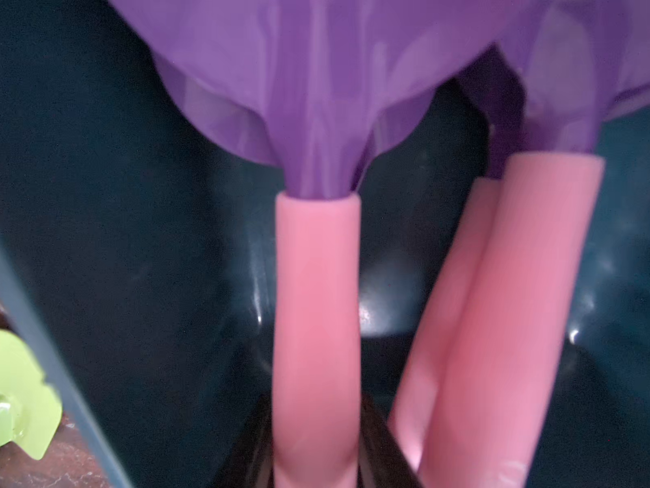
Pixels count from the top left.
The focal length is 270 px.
The estimated depth of the surface at (210, 421) from the camera is 9 cm.
How much farther the surface at (214, 356) is than the surface at (60, 68) from the camera: 5 cm.
The depth of the surface at (402, 273) is 11 cm.
The distance of the surface at (60, 68) from the surface at (210, 421) is about 10 cm.
Comparing how far the surface at (525, 269) and the surface at (239, 294) are from the camera, the nearer is the surface at (525, 269).
